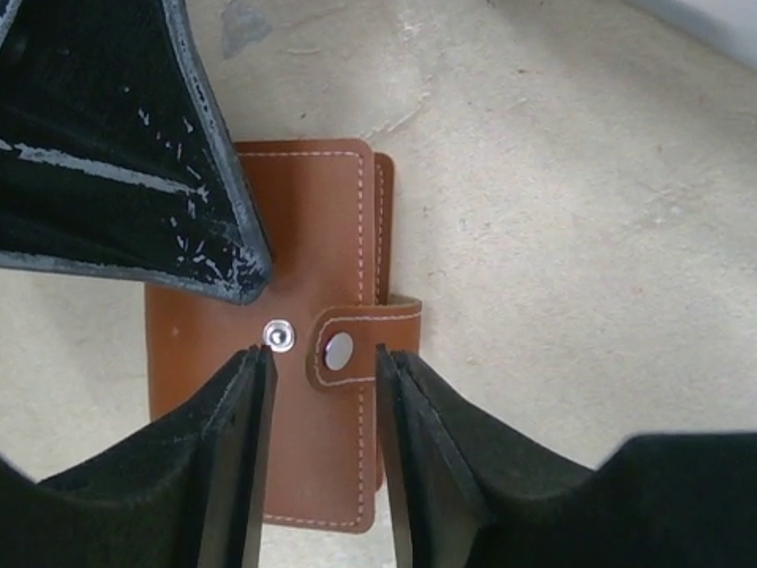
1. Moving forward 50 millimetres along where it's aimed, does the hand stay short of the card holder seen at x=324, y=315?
no
